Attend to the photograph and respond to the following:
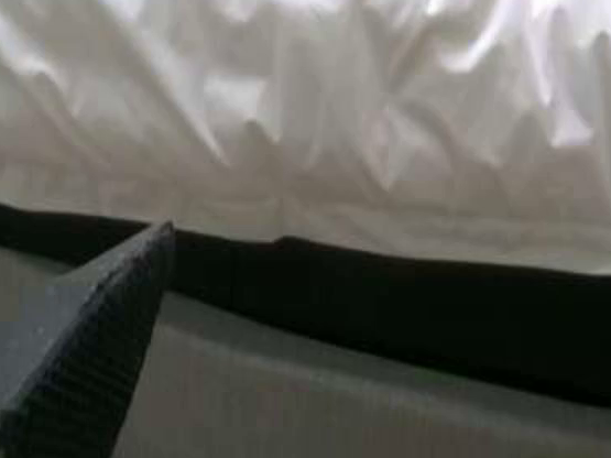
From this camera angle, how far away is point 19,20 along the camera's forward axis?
1.541 ft

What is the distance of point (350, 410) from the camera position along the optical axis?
1.851 ft

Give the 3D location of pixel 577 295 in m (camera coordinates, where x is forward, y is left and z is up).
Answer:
(0.517, -0.280, -0.052)

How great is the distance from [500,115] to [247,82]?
0.212 m

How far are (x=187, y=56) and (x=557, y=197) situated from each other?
0.327 m

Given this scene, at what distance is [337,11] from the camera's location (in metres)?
0.426

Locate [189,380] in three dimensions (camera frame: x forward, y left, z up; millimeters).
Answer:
(592, 122, -123)

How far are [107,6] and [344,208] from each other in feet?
0.773

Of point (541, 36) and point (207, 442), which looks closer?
point (541, 36)

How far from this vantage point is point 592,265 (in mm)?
445

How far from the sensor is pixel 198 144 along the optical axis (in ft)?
1.559

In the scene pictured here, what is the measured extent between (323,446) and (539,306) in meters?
0.258

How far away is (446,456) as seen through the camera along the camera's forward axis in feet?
1.848

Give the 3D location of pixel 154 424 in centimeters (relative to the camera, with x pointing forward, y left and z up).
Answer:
(62.3, 16.8, -16.6)

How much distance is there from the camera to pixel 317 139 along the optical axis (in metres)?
0.455

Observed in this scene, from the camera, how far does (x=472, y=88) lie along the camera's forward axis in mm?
422

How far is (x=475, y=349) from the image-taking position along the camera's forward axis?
1.860ft

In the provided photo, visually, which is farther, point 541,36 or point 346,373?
point 346,373

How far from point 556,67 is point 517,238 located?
0.385 feet

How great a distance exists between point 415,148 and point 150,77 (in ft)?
0.755

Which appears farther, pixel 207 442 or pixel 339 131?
pixel 207 442
